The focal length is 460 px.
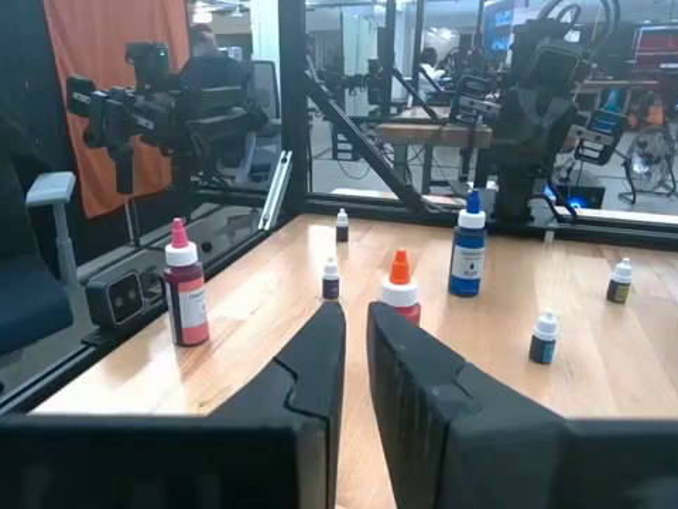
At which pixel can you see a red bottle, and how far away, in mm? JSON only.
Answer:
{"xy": [187, 287], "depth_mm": 401}

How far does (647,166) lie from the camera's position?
366.0cm

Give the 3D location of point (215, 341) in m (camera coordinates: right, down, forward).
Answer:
(-0.118, 0.082, 0.430)

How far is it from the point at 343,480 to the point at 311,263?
0.348 m

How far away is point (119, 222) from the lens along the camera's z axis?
2412 millimetres

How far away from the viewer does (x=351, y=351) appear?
0.419m

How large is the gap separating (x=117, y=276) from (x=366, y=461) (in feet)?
0.931

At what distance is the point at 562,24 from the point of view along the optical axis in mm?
564

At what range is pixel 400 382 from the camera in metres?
0.080

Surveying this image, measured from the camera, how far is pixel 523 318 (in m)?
0.480

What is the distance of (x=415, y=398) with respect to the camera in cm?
7.3

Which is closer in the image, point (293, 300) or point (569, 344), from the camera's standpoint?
point (569, 344)

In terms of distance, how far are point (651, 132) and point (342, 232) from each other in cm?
386.2

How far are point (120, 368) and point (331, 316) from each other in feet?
1.172

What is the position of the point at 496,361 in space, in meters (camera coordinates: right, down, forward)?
(0.138, 0.094, 0.410)

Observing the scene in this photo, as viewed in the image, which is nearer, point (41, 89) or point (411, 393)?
point (411, 393)

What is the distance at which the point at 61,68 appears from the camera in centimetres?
183.3

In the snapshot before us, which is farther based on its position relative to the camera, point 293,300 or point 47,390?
point 293,300
